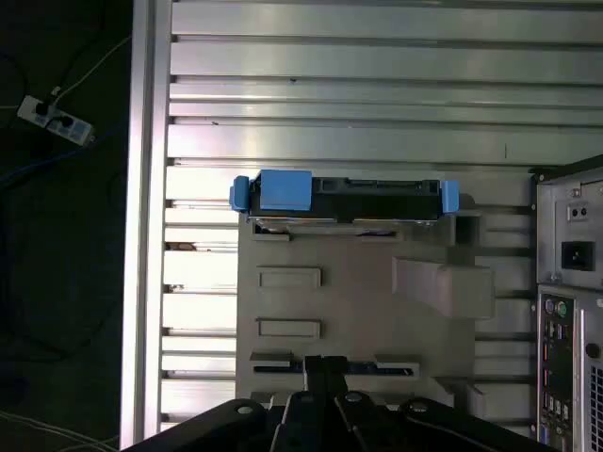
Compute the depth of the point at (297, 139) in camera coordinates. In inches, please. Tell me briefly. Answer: The point at (297, 139) lies at roughly 14.0 inches from the camera.
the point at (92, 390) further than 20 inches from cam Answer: Yes.
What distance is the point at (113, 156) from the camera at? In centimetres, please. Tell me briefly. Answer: The point at (113, 156) sits 118.8 centimetres from the camera.
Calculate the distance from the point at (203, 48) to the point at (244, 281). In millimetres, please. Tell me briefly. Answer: The real-world distance between the point at (203, 48) and the point at (244, 281) is approximately 226 millimetres.
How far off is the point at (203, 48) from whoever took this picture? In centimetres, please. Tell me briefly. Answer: Relative to the camera, the point at (203, 48) sits at a depth of 35.7 centimetres.
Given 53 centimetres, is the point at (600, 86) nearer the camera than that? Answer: Yes.
